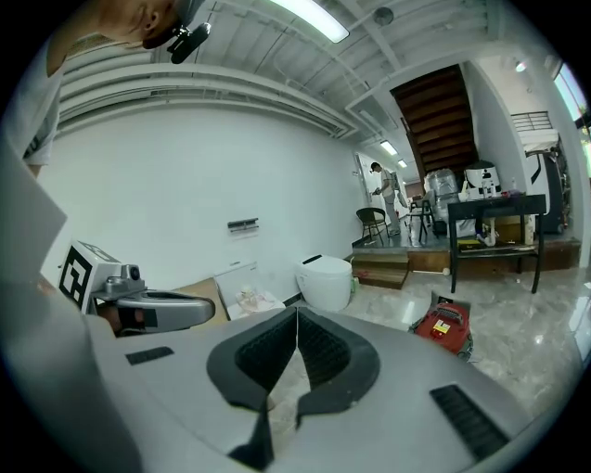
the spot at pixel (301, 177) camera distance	6 feet
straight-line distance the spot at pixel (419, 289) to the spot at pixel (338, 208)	5 feet
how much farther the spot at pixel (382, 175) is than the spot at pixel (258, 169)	4 feet
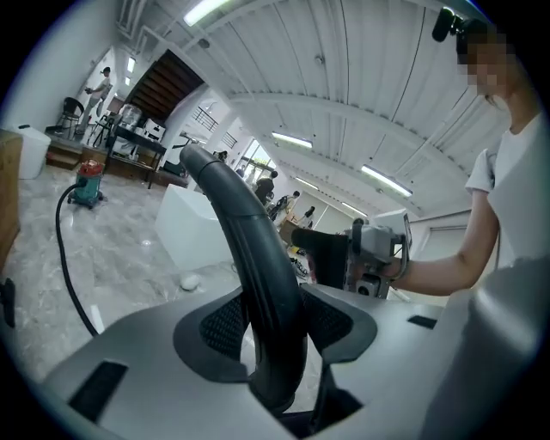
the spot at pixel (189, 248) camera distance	3 feet
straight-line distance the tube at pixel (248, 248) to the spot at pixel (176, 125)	13 feet
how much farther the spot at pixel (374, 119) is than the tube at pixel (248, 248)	4 feet
